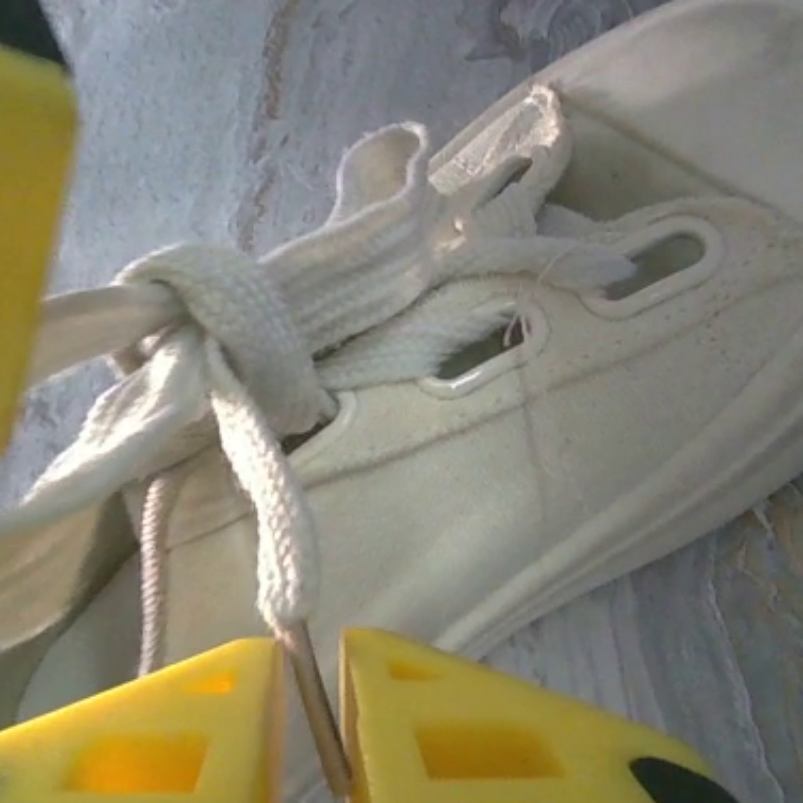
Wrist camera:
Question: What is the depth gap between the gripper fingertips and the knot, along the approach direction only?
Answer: Estimated 41 millimetres.

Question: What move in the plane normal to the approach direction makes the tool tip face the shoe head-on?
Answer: Slide 38 millimetres to the right and 6 millimetres up.

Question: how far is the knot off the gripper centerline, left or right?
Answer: From here, 12 millimetres to the left.

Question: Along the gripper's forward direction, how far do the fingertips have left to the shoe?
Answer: Around 48 millimetres to go.

